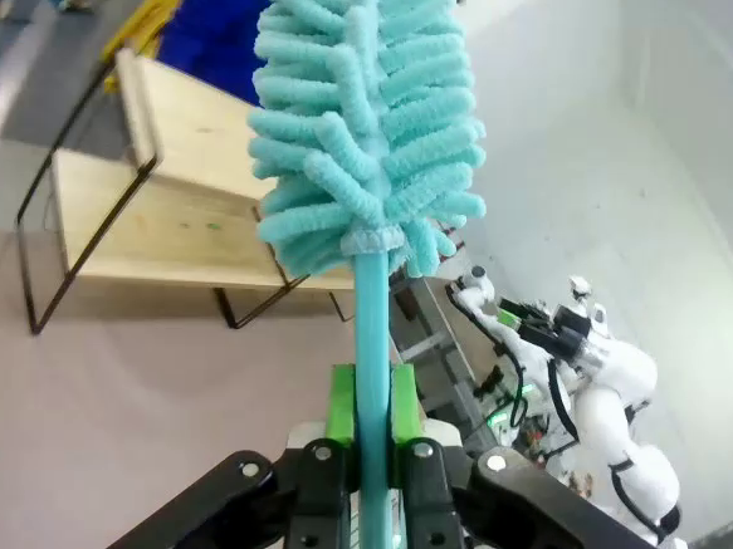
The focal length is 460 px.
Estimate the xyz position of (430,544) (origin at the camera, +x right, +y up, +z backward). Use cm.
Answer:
(1.2, -5.1, -7.6)

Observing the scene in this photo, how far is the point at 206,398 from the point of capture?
0.709 meters

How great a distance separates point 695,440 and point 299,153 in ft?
13.097

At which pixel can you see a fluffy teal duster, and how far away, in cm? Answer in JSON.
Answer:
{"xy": [358, 118], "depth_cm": 11.0}

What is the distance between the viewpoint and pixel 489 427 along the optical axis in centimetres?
207.3

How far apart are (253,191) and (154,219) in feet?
0.656

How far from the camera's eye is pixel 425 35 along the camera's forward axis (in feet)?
0.384

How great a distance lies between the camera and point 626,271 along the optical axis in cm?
318.6

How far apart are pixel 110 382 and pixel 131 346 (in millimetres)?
80

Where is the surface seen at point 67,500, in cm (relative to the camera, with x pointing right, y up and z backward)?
(-36.6, -27.6, -42.4)

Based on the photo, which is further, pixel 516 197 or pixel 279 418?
pixel 516 197

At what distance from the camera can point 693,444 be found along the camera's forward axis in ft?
9.177

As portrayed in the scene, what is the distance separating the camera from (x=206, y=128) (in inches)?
19.55

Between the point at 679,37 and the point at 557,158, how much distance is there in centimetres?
164.1

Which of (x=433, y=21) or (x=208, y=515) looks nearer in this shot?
(x=208, y=515)

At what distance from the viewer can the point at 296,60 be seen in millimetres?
113

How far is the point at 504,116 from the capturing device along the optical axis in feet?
10.236

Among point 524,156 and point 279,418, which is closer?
point 279,418
